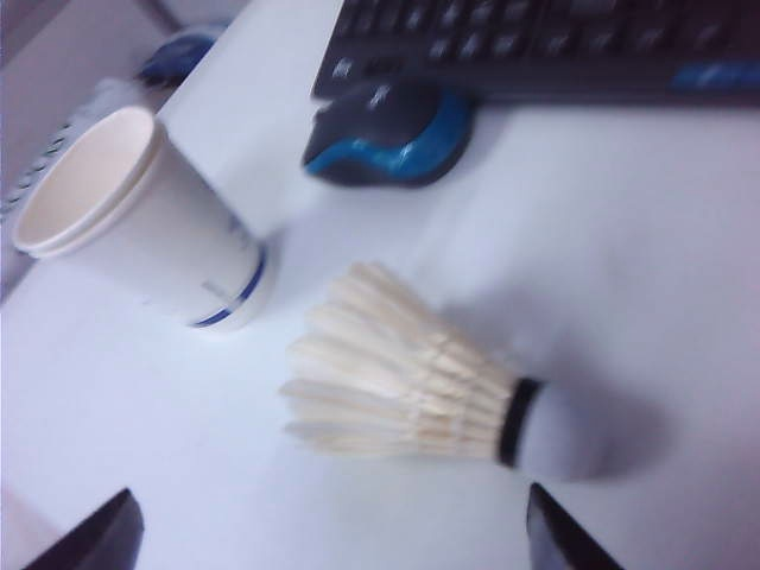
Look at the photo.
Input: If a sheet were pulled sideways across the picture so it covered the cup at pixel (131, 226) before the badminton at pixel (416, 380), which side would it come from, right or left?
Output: Left
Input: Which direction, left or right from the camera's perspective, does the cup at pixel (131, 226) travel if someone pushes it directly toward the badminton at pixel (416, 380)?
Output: Right
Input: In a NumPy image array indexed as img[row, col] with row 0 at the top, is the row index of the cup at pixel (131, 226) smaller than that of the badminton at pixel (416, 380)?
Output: Yes
